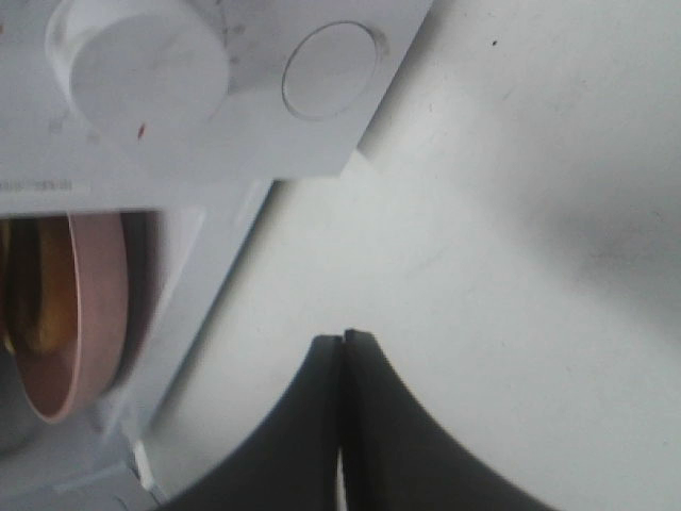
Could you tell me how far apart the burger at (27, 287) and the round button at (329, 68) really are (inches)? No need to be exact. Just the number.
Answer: 11
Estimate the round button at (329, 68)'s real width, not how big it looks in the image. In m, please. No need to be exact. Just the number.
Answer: 0.03
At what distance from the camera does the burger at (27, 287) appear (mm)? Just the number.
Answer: 336
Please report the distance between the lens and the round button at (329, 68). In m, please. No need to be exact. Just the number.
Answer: 0.17
